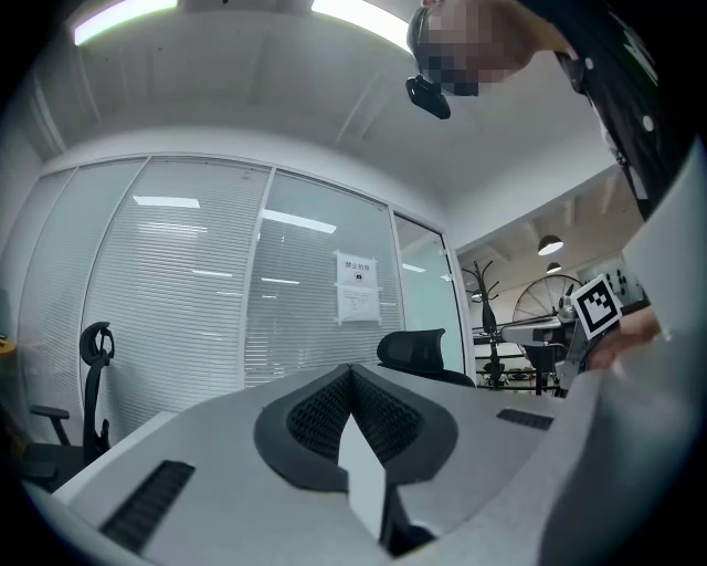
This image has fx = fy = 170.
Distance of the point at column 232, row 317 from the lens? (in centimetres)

72.2 centimetres

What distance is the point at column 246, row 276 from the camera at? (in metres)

0.809 metres

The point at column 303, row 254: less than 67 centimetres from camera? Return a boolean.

false

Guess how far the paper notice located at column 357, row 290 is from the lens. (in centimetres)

109.2 centimetres

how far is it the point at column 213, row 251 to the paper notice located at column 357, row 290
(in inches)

34.9 inches

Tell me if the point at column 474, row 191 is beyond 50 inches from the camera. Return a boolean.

true

